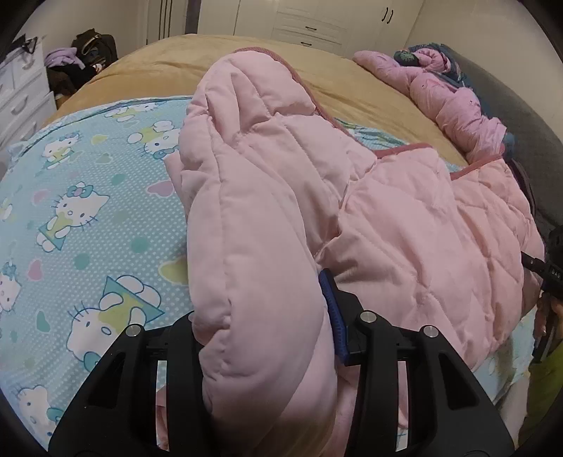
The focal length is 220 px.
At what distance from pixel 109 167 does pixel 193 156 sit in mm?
230

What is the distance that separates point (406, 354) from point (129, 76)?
0.755 meters

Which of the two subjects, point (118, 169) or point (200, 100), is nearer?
point (200, 100)

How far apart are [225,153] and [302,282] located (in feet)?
0.234

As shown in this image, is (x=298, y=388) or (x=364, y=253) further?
(x=364, y=253)

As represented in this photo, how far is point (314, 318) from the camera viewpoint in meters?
0.074

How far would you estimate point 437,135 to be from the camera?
653 mm

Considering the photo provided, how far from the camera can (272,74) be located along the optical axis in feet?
0.467

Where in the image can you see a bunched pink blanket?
[454,102]

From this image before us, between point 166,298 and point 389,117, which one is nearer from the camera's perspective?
point 166,298

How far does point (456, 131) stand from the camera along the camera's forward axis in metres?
0.619

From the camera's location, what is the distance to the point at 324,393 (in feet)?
0.208

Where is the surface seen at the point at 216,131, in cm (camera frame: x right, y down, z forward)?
(-3.8, -5.4, 11.4)

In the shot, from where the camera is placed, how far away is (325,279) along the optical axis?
0.104 meters

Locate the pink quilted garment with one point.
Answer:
[404,225]

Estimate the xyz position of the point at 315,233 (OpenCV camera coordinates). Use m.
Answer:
(0.018, 0.005, 0.118)

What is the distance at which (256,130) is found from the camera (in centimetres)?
12.6

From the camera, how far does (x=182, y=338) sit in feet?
0.207

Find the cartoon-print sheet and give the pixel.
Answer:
[81, 210]
